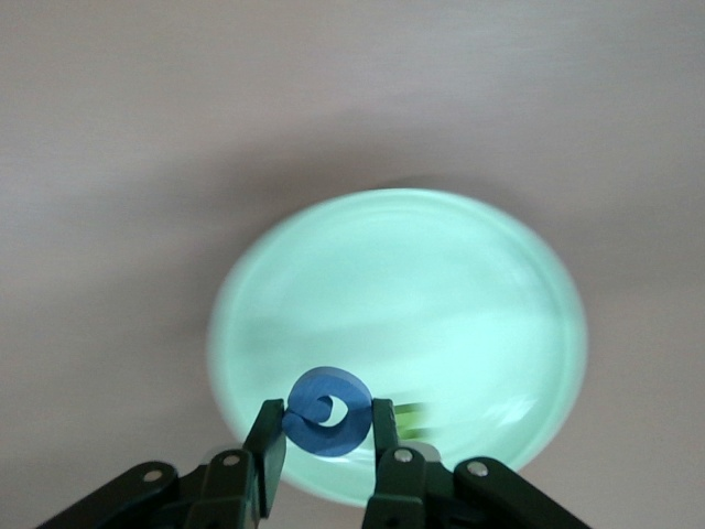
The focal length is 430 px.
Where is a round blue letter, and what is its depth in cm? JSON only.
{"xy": [327, 411], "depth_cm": 15.2}
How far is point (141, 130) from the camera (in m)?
0.224
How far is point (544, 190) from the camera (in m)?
0.227
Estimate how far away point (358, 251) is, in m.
0.236
